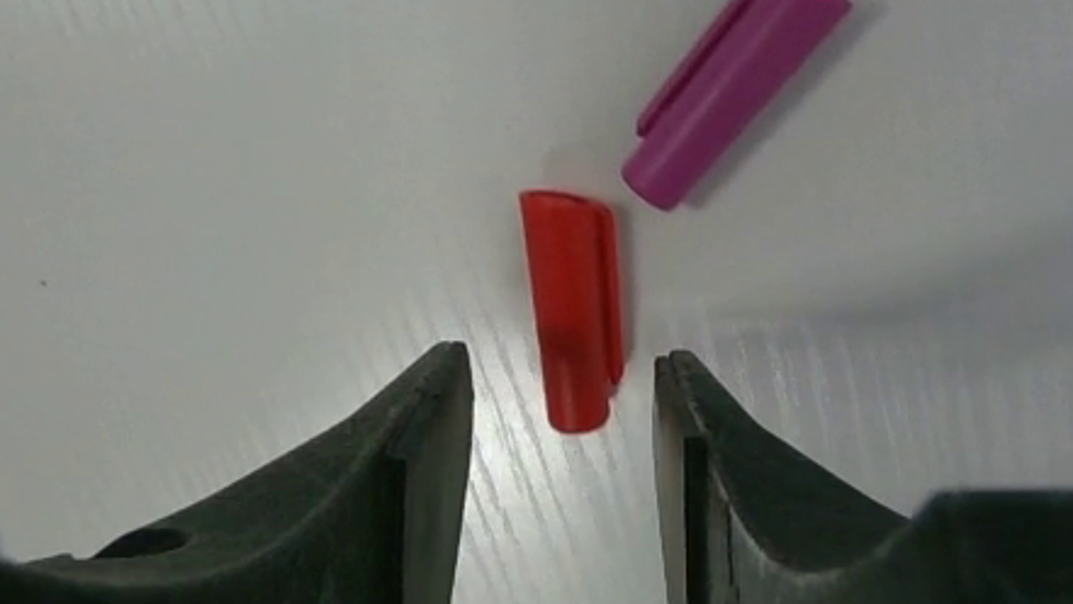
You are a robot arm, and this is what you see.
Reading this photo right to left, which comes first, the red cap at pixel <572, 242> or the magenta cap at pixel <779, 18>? the magenta cap
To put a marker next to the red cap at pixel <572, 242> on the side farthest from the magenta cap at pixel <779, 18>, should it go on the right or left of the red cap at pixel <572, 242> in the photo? left
